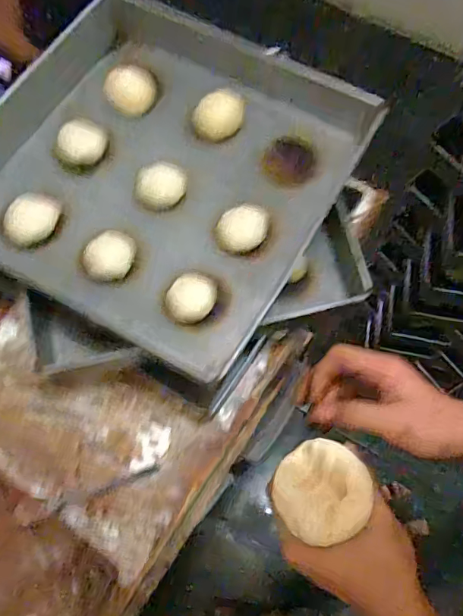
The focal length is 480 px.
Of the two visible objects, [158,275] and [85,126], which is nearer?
[158,275]

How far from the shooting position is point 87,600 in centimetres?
53.1

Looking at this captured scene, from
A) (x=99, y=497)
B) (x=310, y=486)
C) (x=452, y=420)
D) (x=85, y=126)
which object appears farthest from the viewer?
(x=85, y=126)

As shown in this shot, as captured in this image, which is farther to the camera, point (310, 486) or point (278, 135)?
point (278, 135)

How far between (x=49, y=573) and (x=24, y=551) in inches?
1.65

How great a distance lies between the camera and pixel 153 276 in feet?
1.939

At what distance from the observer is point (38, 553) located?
55.1 cm

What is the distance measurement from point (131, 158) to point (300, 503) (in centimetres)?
51.6

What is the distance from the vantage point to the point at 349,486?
31.6 cm

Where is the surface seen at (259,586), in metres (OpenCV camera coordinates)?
(0.033, 0.343, 0.531)

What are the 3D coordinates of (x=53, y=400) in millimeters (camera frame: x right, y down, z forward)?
(-249, 137, 655)

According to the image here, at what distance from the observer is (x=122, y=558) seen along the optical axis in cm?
56.0

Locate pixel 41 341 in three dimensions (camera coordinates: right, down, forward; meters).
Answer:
(-0.226, 0.047, 0.568)

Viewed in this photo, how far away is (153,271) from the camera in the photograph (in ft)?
1.940

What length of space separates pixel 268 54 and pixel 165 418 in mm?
503

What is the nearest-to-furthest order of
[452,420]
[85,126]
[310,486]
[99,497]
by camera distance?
[310,486] → [452,420] → [99,497] → [85,126]

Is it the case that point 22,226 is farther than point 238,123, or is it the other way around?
point 238,123

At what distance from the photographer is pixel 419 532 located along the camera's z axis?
1.152 ft

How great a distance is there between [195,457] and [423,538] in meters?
0.340

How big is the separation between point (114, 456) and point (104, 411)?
0.214ft

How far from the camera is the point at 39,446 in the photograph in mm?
622

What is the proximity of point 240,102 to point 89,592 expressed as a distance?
2.155 ft

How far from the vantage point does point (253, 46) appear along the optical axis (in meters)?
0.686
